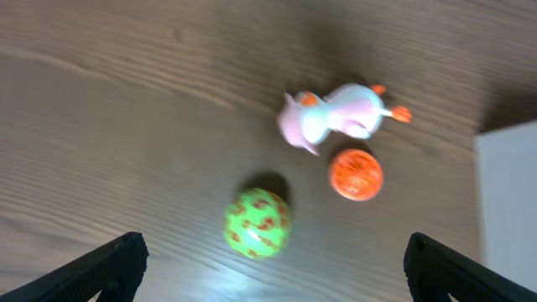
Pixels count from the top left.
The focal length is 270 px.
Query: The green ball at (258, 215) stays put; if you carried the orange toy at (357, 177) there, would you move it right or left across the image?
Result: left
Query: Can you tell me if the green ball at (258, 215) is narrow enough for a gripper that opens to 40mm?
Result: no
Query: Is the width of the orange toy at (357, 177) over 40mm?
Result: yes
